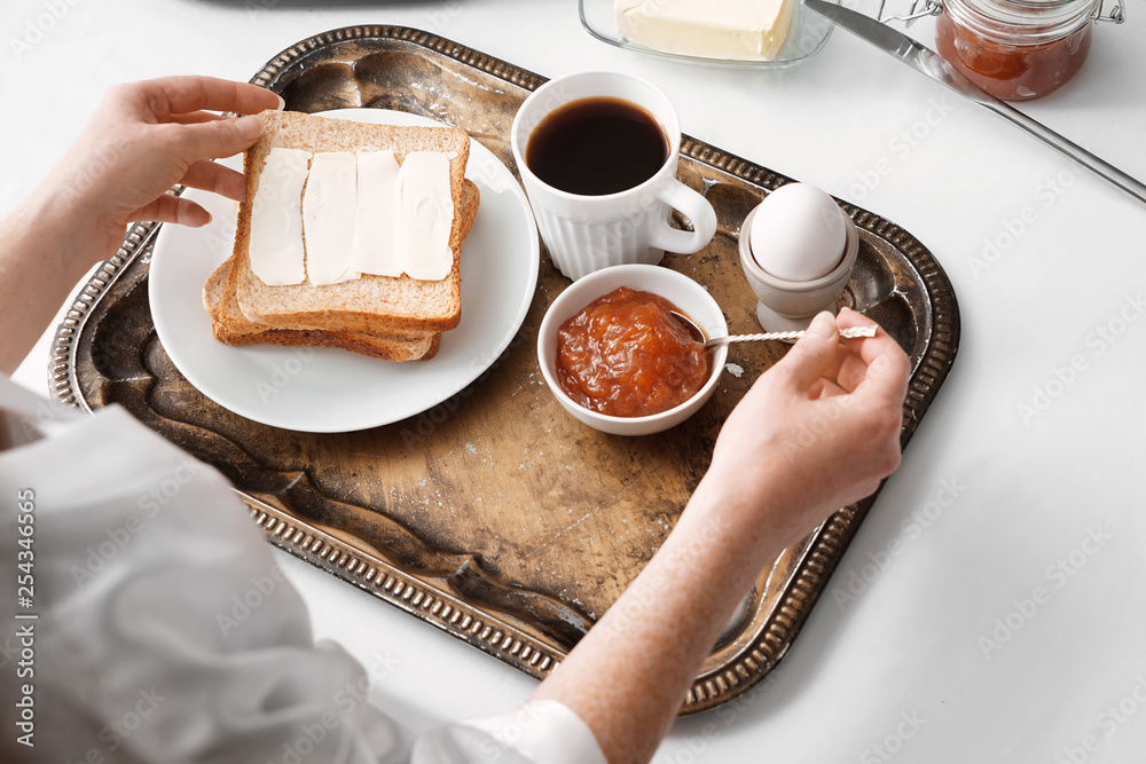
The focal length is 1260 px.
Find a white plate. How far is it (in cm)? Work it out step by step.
Location: (337, 370)
Endpoints: (169, 353), (536, 277)
Apparent span = sqrt((536 - 169)^2 + (353 - 277)^2) = 375 px
True span ≈ 19.5 cm
Depth = focal length * true span / apparent span = 1260 * 19.5 / 375 = 65.5 cm
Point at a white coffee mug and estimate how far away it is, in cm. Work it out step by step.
Location: (620, 211)
Endpoints: (554, 80), (652, 264)
Apparent span = sqrt((652 - 554)^2 + (264 - 80)^2) = 208 px
True span ≈ 10.5 cm
Depth = focal length * true span / apparent span = 1260 * 10.5 / 208 = 63.6 cm
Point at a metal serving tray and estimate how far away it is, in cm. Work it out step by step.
Location: (503, 439)
Endpoints: (63, 329), (909, 439)
Apparent span = sqrt((909 - 63)^2 + (439 - 329)^2) = 853 px
True span ≈ 43.2 cm
Depth = focal length * true span / apparent span = 1260 * 43.2 / 853 = 63.8 cm
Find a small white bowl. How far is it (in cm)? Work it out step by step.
Location: (643, 283)
Endpoints: (542, 368), (721, 313)
Apparent span = sqrt((721 - 542)^2 + (368 - 313)^2) = 187 px
True span ≈ 9.3 cm
Depth = focal length * true span / apparent span = 1260 * 9.3 / 187 = 62.7 cm
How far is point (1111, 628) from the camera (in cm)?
59.7
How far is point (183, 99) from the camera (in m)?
0.656
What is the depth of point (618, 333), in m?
0.609
